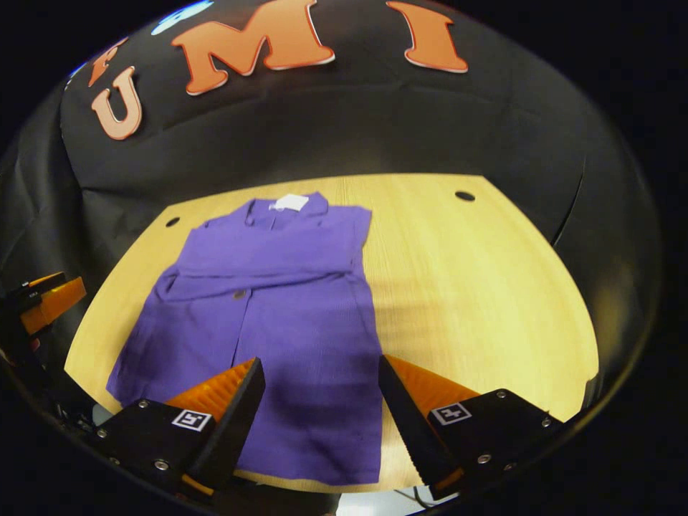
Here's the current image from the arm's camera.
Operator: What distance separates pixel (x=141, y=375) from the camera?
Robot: 18.6 cm
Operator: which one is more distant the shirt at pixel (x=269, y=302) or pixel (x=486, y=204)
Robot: pixel (x=486, y=204)
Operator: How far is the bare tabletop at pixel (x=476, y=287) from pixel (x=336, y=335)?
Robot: 22.2 cm
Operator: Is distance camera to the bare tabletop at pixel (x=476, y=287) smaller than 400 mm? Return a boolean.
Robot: true
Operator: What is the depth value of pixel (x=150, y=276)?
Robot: 35.6 cm
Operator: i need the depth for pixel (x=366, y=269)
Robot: 34.5 cm
